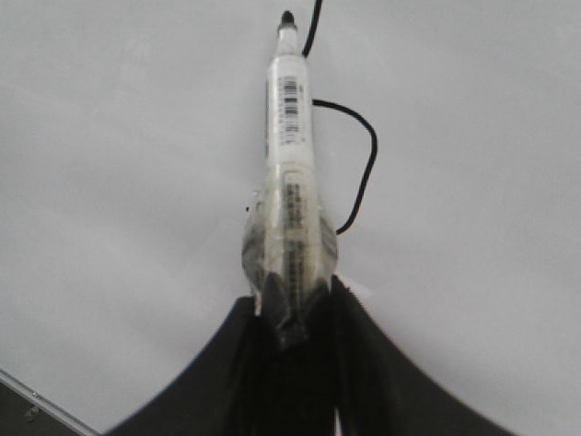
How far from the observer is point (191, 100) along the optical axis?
227 mm

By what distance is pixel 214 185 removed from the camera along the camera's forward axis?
24.2 cm

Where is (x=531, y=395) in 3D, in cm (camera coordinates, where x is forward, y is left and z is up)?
(21.8, -11.3, -8.3)

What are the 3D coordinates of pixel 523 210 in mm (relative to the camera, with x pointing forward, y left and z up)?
(190, -97, 3)

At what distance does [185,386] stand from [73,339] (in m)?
0.292

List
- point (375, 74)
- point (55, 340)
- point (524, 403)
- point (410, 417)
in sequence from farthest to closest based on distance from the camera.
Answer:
point (55, 340) → point (524, 403) → point (375, 74) → point (410, 417)

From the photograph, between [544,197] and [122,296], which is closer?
[544,197]

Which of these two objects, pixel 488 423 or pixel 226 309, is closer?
pixel 488 423

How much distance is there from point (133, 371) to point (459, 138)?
0.847 ft

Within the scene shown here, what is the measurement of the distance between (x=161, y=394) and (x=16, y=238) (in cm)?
28.2

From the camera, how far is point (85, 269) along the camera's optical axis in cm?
29.8

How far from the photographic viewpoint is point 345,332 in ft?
0.304

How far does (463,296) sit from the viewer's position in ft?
0.703

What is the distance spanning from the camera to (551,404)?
21.5cm

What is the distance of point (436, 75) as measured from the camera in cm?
18.3

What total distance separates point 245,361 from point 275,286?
3.5 cm

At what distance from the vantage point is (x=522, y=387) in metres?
0.218

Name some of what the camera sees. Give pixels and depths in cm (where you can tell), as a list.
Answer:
- digit (372, 161)
- white marker (290, 171): 18.2 cm
